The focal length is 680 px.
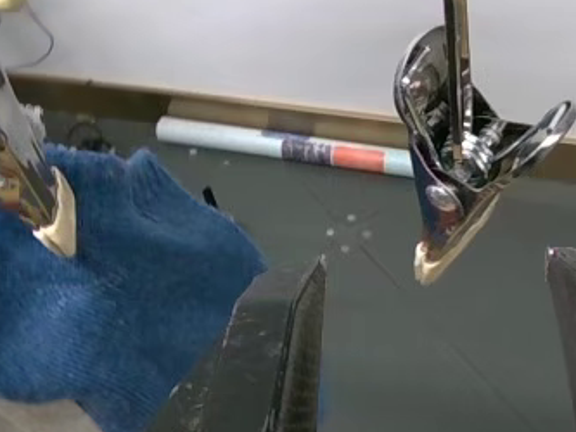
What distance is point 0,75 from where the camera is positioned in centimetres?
17.8

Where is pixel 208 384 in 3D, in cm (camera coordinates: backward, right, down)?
(-7.1, -0.8, 1.7)

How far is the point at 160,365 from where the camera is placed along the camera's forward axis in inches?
9.27

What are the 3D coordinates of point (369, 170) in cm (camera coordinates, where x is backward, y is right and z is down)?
(-119.5, 14.6, -8.1)

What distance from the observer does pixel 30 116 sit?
18.9 centimetres

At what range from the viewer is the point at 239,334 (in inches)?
2.99

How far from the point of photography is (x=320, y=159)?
1.225 m

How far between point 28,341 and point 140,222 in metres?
0.050

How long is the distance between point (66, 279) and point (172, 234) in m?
0.043

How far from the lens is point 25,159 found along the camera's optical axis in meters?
0.182

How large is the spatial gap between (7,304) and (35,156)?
0.045 m

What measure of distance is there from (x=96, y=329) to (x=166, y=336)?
0.033 meters

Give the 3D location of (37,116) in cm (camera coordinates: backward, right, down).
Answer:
(-19.2, -6.7, -2.7)

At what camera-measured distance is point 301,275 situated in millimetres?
88

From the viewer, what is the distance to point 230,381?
7.0cm

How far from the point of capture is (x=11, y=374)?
200mm
